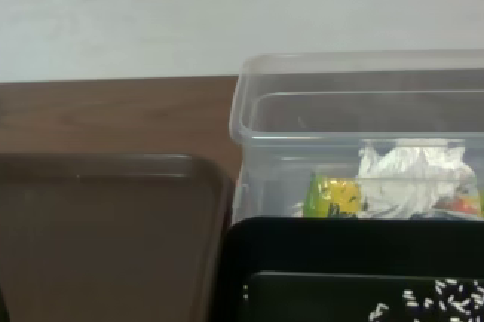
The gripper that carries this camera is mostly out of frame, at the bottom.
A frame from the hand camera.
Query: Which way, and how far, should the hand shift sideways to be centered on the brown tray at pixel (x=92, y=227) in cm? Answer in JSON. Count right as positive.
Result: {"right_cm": -11.2}
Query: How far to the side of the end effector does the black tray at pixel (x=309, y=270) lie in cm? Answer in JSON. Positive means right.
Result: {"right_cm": 4.9}
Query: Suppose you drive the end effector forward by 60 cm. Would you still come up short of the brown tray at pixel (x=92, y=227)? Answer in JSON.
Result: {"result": false}
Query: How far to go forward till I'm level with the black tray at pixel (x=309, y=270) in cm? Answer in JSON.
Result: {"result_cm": 18.5}
